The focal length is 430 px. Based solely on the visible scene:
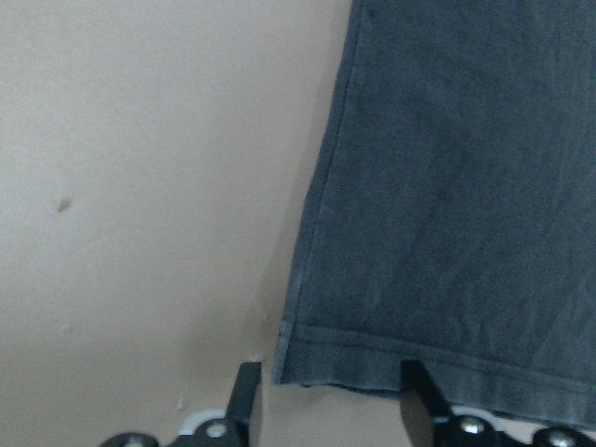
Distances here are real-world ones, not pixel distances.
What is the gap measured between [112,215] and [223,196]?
0.132 feet

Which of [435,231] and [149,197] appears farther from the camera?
[435,231]

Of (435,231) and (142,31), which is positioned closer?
(142,31)

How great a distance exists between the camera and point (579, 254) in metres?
0.213

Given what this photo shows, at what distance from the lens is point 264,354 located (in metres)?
0.165

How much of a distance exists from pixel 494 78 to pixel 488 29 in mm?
25

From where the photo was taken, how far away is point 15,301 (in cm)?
14.0

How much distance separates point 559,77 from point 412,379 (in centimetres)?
18.5

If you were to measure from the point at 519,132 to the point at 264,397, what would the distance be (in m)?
0.172

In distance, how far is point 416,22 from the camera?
20.0 cm

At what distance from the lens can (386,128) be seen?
188 millimetres

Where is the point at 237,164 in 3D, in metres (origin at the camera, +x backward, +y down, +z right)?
(-0.172, -0.024, -0.024)

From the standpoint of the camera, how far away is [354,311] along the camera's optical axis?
6.78 inches

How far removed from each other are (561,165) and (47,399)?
0.243 m

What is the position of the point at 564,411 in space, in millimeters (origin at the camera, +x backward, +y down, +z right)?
(-196, 84, 121)

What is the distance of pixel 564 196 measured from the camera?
0.708 ft

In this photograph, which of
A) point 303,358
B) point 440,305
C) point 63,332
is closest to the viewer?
point 63,332

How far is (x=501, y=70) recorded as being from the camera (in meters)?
0.214

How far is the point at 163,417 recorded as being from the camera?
0.149 metres

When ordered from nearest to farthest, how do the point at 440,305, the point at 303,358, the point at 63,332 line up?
the point at 63,332 → the point at 303,358 → the point at 440,305

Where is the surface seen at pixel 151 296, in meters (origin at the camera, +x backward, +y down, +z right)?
(-0.154, 0.025, -0.052)

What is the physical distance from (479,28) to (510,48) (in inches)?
0.81

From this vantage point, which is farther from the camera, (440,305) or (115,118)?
(440,305)
